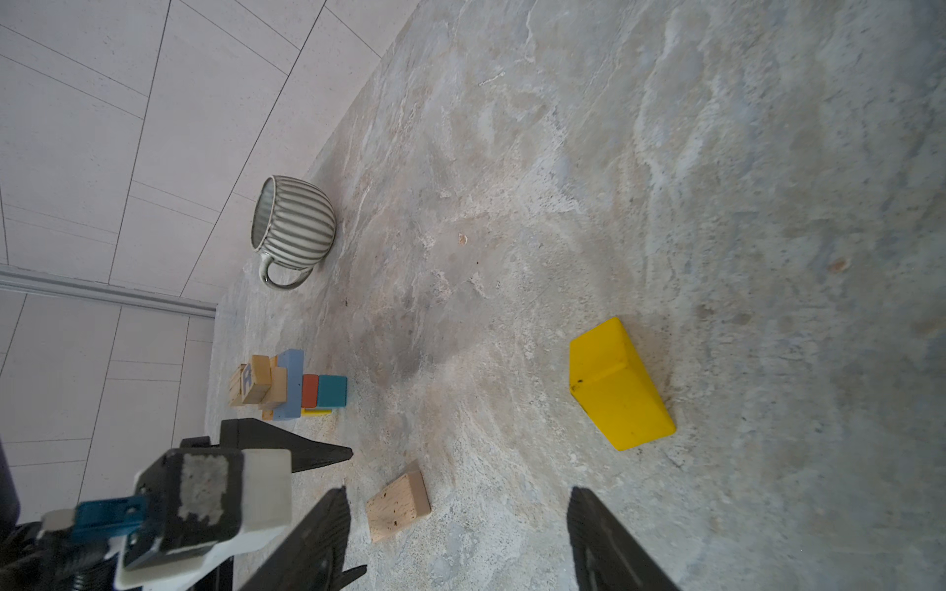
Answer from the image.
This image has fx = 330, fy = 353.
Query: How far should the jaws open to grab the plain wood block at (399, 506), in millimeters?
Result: ~31 mm
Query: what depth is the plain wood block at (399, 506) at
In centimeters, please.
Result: ~24.6 cm
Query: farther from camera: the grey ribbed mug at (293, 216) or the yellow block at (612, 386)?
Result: the grey ribbed mug
